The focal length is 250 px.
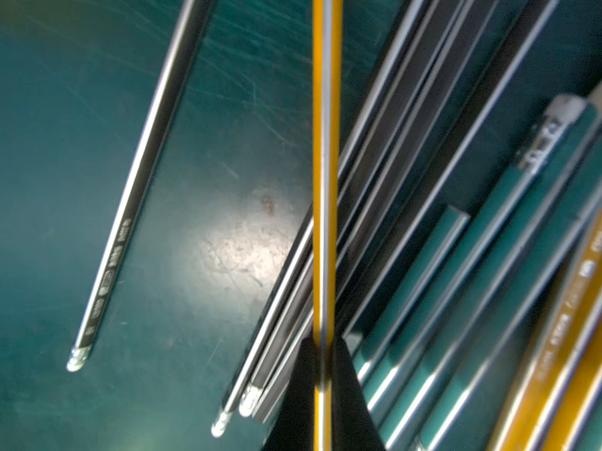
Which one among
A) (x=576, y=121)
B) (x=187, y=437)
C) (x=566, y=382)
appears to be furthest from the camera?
(x=187, y=437)

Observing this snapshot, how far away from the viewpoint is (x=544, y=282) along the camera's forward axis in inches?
3.06

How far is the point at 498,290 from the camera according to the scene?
83mm

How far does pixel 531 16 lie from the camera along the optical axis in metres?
0.06

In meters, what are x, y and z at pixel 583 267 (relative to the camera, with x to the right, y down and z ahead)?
(0.087, 0.012, 0.074)

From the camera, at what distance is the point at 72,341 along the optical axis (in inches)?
5.69

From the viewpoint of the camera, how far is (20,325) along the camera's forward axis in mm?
150

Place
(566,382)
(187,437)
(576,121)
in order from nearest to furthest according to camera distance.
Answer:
(576,121)
(566,382)
(187,437)

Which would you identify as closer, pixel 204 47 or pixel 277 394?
pixel 204 47

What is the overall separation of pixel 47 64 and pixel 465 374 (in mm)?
192

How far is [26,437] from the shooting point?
18.5cm

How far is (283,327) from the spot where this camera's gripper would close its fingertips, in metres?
0.02

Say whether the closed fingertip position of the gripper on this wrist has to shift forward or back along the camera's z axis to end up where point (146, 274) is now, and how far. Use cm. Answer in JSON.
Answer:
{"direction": "forward", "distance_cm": 2.3}

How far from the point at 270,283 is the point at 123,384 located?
4.34 inches

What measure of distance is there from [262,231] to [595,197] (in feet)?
0.34

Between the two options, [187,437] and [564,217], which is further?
[187,437]

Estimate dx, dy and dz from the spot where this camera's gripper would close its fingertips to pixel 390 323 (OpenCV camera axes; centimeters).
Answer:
(2.4, -1.3, 0.0)

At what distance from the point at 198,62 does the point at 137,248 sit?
77 millimetres

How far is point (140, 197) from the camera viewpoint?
0.11 meters

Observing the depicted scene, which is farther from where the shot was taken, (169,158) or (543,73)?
(169,158)

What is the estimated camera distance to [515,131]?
0.231 feet

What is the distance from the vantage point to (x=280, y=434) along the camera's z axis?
0.06 metres

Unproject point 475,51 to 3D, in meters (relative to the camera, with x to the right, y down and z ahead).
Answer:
(0.049, -0.046, 0.067)

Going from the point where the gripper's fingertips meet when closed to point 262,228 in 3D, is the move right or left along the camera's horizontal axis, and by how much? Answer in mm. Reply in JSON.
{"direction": "left", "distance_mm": 24}

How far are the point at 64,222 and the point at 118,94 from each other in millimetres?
64

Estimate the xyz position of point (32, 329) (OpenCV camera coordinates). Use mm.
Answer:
(-147, 53, 149)

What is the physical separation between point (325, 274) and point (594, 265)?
0.08 meters
